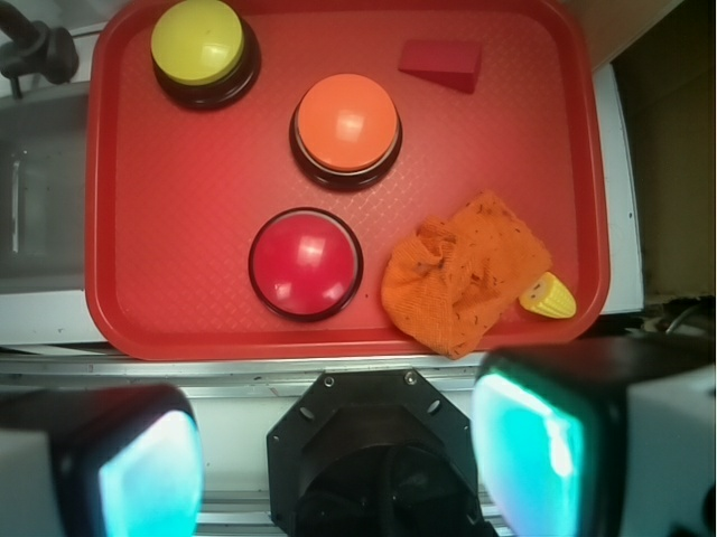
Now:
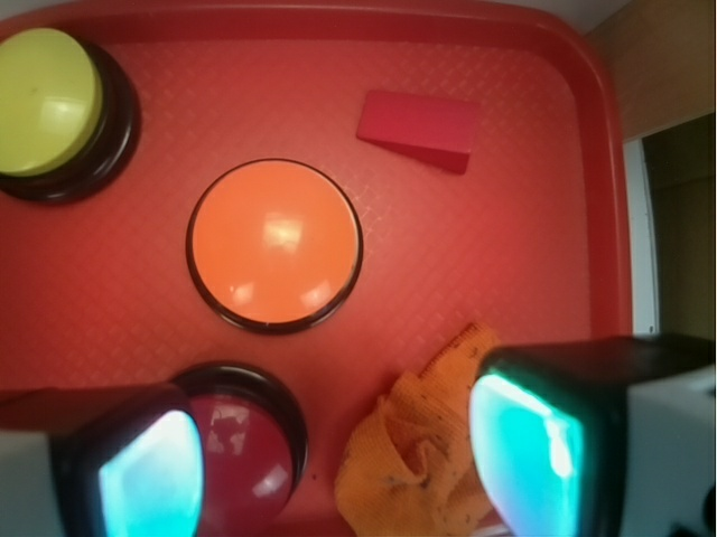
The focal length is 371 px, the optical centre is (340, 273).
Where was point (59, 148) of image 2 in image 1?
[220, 66]
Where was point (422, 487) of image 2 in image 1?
[440, 267]
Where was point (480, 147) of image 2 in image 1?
[484, 76]
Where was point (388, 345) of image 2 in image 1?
[419, 204]
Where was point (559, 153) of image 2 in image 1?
[544, 81]
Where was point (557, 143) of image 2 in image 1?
[543, 74]
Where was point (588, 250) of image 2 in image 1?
[570, 148]
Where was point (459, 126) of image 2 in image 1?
[466, 56]
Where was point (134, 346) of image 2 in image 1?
[253, 198]
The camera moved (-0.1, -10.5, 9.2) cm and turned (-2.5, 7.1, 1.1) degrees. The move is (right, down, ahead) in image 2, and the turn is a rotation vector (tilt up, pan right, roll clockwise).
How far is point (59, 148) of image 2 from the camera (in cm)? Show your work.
Match in image 1: (220, 66)
Lens distortion: too large to triangulate
Estimated depth ≈ 14.9 cm
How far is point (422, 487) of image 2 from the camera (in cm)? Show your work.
Match in image 1: (440, 267)
Lens distortion: small
With the camera's turn undone = (440, 267) rotated by (2.5, -7.1, -1.1) degrees = (392, 250)
Shift in y = 250 − 487 = -237 px
Pixels from centre = 250 − 273 = -23 px
Depth = (focal length × move down − pixels from centre × move ahead) ÷ shift = (371 × (-10.5) − (-23) × 9.2) ÷ (-237) = (-3895.5 − (-211.6)) ÷ (-237) = -3683.9 ÷ (-237) = 15.5 cm
